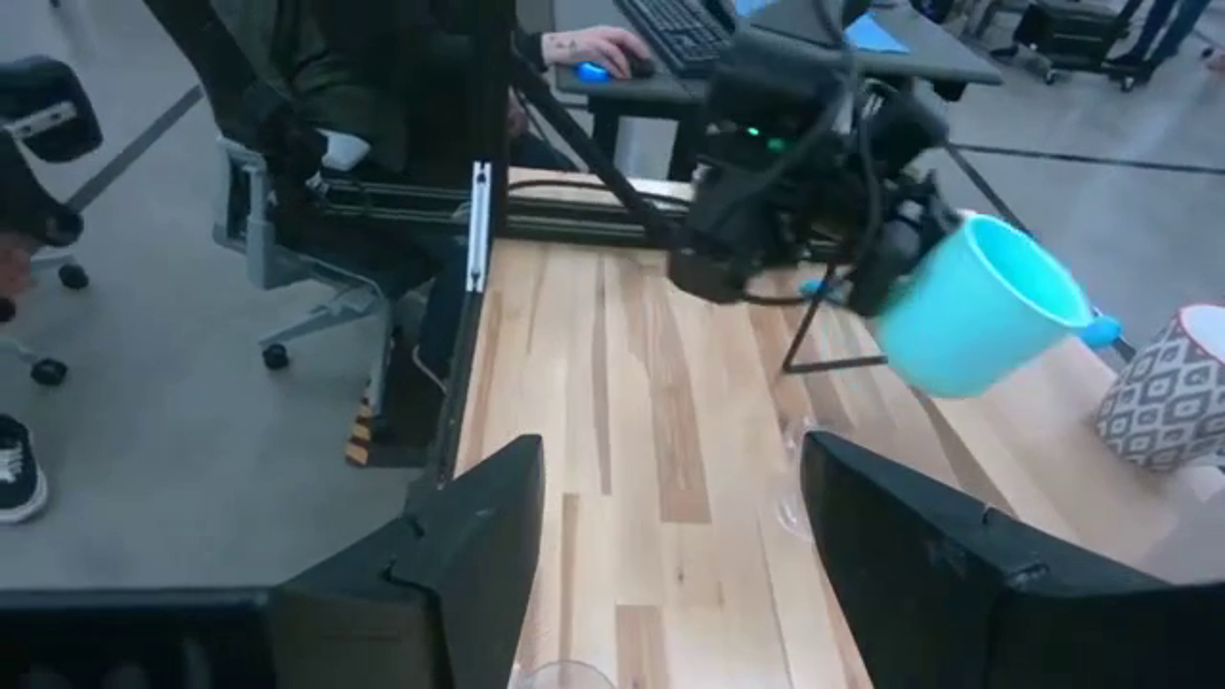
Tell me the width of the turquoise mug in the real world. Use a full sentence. The turquoise mug is roughly 4.3 inches across.
